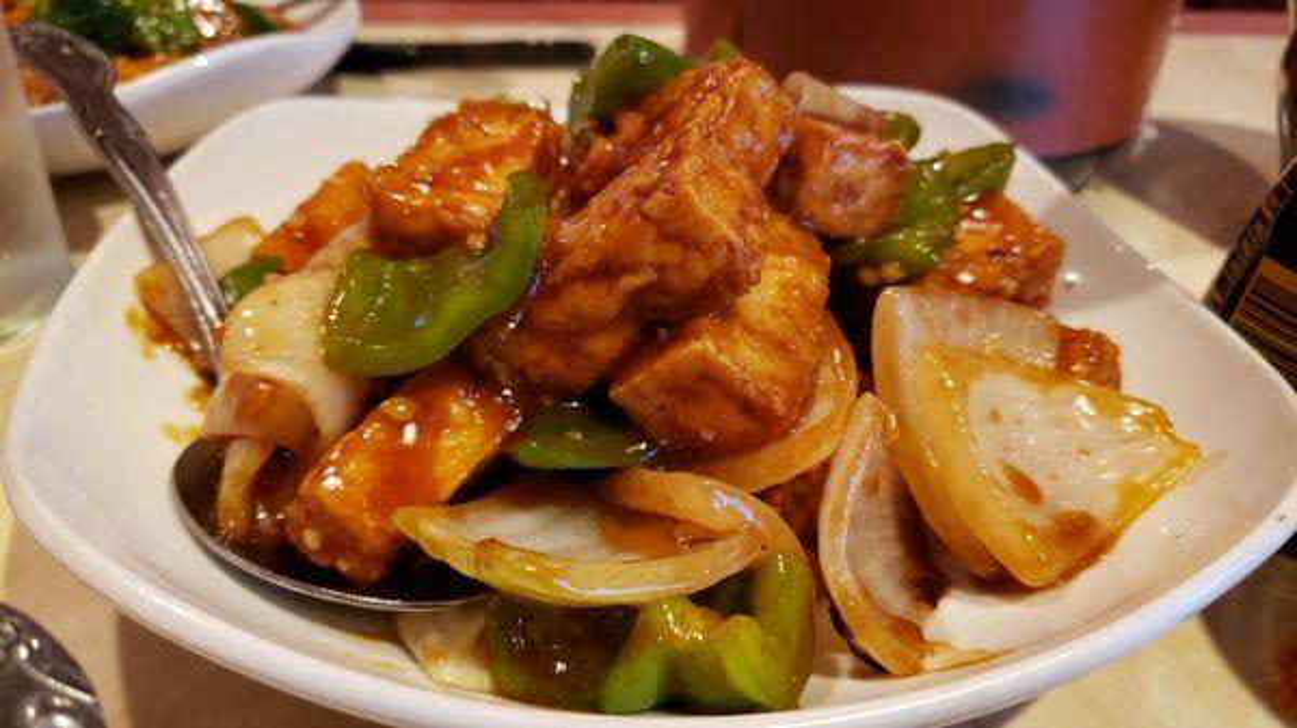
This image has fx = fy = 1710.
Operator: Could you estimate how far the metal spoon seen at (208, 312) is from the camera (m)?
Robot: The camera is 0.336 m from the metal spoon seen at (208, 312).
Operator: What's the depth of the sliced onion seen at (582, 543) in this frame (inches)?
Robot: It's about 11.2 in away.
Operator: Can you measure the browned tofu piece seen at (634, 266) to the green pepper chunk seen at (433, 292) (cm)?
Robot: They're about 3.6 cm apart.
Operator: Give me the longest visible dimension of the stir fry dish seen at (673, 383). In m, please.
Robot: Somewhere around 0.178 m.
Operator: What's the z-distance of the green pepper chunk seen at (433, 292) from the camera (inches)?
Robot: 11.6 in or so.
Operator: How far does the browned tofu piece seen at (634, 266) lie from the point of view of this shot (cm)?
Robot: It's 28.8 cm away.
